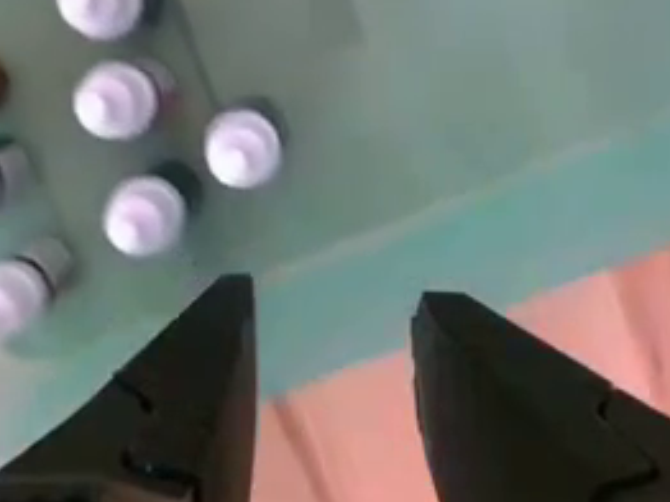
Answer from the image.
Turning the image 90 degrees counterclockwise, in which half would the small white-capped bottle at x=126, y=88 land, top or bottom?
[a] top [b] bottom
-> [b] bottom
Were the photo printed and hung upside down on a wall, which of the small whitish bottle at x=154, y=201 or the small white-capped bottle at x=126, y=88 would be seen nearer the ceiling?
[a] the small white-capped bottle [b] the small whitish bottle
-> [b] the small whitish bottle
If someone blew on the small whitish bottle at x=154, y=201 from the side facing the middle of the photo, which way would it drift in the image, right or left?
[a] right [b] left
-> [b] left
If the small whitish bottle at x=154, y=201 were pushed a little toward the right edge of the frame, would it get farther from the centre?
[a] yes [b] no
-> [b] no
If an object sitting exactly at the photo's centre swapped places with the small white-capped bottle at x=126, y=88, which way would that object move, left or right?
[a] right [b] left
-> [b] left
